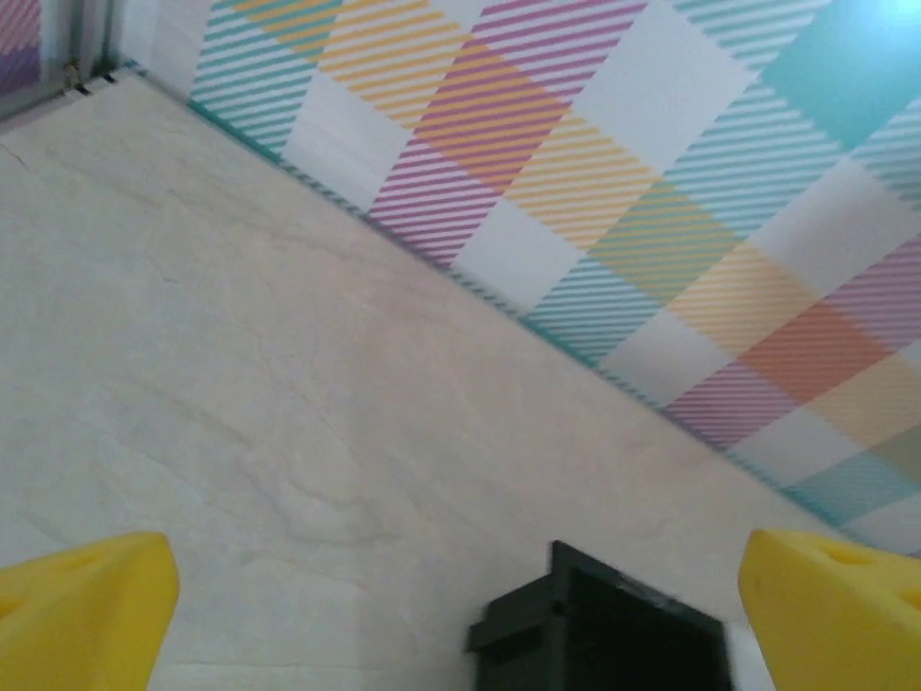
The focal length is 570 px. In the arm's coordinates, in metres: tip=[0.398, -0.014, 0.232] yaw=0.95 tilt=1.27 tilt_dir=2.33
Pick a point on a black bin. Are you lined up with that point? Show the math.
Black bin: at (605, 634)
Going straight down, the gripper lands: below the image
Offset right in the image: about 0.214 m
Offset up in the image: about 0.064 m
Image right, in the arm's axes = (cos(yaw), sin(yaw)) = (cos(0.95), sin(0.95)) = (0.582, 0.813)
Image up, in the arm's axes = (-sin(yaw), cos(yaw)) = (-0.813, 0.582)
Move = offset right * image right + offset up * image up = 0.214 * (0.582, 0.813) + 0.064 * (-0.813, 0.582) = (0.073, 0.211) m
Target = tip + move = (0.398, -0.014) + (0.073, 0.211) = (0.471, 0.197) m
Distance to move = sqrt(0.073^2 + 0.211^2) = 0.223 m
Lined up (within 0.02 m)? 0.223 >= 0.02, so no
